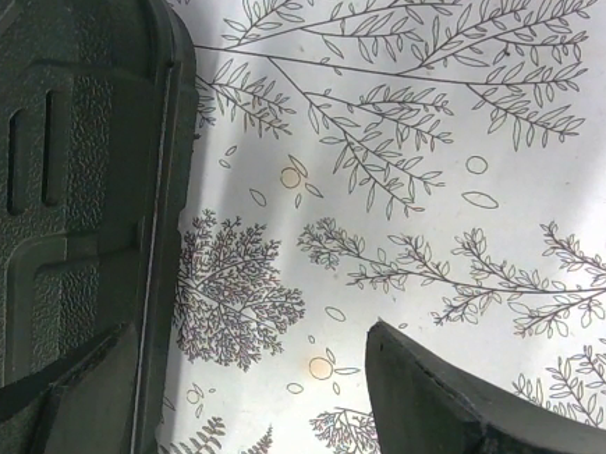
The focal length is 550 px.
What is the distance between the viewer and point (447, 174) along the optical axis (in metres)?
0.185

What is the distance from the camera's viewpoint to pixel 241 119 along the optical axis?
0.656 ft

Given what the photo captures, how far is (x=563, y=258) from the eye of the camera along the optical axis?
0.180m

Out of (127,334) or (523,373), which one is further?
(523,373)

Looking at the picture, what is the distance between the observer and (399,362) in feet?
0.383

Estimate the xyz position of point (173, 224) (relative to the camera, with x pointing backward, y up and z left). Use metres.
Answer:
(-0.192, 0.001, 0.046)

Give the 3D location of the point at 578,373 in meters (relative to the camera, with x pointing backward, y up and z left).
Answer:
(-0.183, -0.048, -0.090)

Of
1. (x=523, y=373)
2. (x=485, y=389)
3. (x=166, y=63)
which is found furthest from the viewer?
(x=523, y=373)

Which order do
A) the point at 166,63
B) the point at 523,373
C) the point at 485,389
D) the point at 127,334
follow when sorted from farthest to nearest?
the point at 523,373, the point at 166,63, the point at 127,334, the point at 485,389

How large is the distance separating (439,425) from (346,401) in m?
0.118

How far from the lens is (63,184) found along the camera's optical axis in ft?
0.484

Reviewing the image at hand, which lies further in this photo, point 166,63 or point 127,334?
point 166,63

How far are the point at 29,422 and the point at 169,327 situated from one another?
5.06 inches

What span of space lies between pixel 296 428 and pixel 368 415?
30mm

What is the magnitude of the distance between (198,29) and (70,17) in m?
0.067

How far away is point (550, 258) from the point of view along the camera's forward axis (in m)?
0.181

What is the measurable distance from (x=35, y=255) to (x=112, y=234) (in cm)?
2.3

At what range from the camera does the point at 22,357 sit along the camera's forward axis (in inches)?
6.25

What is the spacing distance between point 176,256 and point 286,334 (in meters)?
0.051

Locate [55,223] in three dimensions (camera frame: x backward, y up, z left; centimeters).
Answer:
(-15.0, 0.1, 7.1)

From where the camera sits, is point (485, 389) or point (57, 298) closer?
point (485, 389)

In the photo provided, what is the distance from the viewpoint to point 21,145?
0.486ft

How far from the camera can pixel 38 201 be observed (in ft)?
0.491
